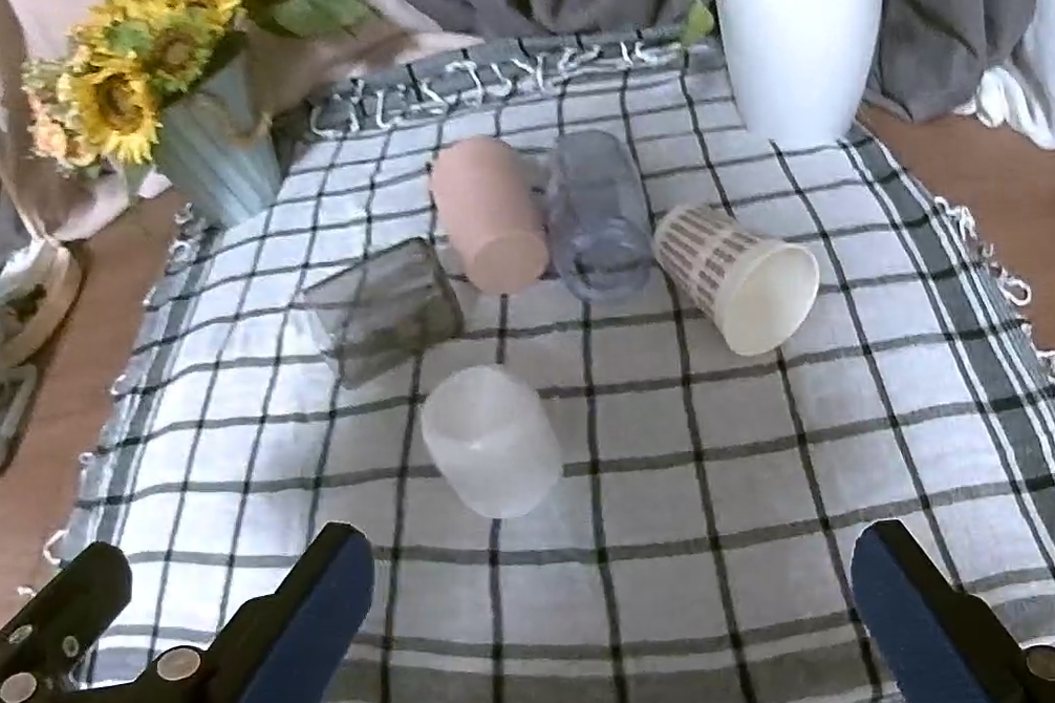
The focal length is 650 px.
> Does a 10 centimetres opening suffice to grasp the pink cup at [488, 213] across its width?
yes
> Planning a pinch grasp on the white cup at [488, 435]: how wide is it? Use cm.
6.0 centimetres
> Estimate the camera's range to the white plant pot at [797, 42]. Use cm.
43.4 centimetres
> Depth to the pink cup at [488, 213], please. Use cm.
41.6 centimetres
> depth of the checked cloth
Use cm.
29.7 centimetres
